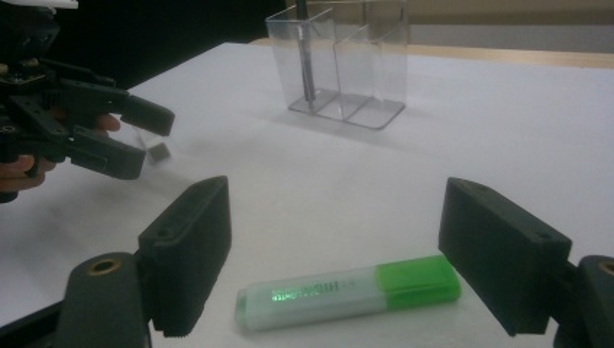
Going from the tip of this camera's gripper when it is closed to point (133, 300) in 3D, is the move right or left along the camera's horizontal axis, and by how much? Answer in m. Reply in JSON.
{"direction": "left", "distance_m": 0.038}

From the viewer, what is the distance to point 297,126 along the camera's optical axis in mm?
341

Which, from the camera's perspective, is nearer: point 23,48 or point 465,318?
point 465,318

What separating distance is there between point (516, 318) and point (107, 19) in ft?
4.163

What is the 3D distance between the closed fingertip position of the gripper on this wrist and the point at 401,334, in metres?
0.097

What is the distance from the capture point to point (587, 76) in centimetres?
31.7

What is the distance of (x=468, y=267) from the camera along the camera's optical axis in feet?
0.282

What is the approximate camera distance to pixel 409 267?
17.1 centimetres

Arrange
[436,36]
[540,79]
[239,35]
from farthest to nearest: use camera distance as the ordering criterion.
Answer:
[436,36], [239,35], [540,79]

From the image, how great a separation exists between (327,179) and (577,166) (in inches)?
7.17

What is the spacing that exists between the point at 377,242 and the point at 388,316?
0.050 m

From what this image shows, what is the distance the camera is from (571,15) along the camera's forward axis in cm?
126.4

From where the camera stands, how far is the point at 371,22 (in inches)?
12.01

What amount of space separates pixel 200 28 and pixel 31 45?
1.194m

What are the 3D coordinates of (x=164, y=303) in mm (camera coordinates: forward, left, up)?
(67, 30, -28)

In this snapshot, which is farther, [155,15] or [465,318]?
[155,15]

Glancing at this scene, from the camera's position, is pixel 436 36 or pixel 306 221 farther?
pixel 436 36

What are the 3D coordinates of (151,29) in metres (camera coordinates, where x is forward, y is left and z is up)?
(1.120, 0.556, 0.516)

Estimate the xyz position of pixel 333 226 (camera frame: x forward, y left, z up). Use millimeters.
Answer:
(223, -19, -38)

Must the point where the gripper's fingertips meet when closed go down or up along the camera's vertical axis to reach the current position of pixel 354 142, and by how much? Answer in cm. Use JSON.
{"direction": "up", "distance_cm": 3.6}

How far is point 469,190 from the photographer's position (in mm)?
86

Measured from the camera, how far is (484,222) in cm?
7.9

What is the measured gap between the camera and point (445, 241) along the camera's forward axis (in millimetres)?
96

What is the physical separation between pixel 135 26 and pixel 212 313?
46.80 inches

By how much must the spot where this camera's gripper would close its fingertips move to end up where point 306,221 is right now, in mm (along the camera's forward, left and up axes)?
(120, 9, -28)

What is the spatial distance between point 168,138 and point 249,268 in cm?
23.3

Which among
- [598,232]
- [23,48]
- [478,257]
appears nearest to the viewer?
[478,257]
